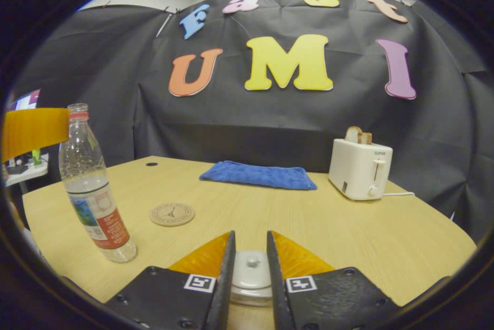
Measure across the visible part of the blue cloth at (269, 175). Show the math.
Actual size: about 34.3 cm
Opposite edges: (209, 170), (311, 179)
Size in the image = sqrt((311 - 209)^2 + (179 - 170)^2) = 102 px
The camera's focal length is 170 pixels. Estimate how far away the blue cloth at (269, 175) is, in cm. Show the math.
Distance = focal length * actual size / size in the image = 170 * 34.3 / 102 = 57.2 cm
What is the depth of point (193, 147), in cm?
76.4
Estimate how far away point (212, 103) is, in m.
0.70
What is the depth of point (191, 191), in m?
0.42
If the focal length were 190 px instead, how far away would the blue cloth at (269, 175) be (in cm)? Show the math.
Distance = focal length * actual size / size in the image = 190 * 34.3 / 102 = 63.9 cm
